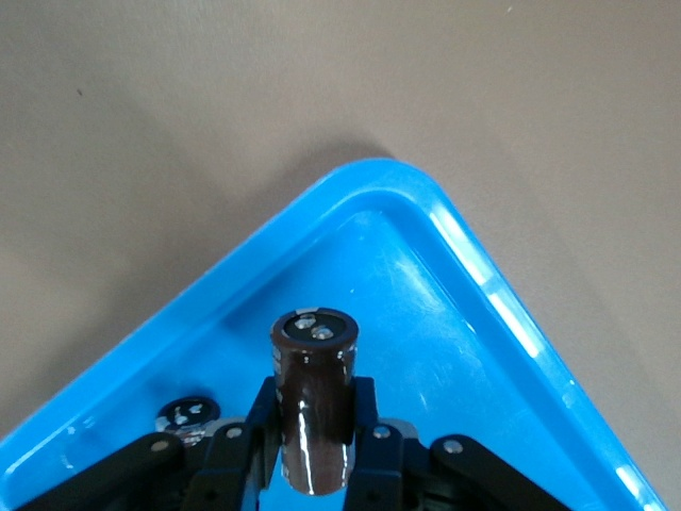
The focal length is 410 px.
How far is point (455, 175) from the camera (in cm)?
20.1
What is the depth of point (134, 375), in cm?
17.8
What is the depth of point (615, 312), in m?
0.226
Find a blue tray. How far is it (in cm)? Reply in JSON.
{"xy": [375, 245], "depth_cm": 20.2}
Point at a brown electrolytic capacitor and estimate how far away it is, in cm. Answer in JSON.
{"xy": [313, 340], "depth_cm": 13.7}
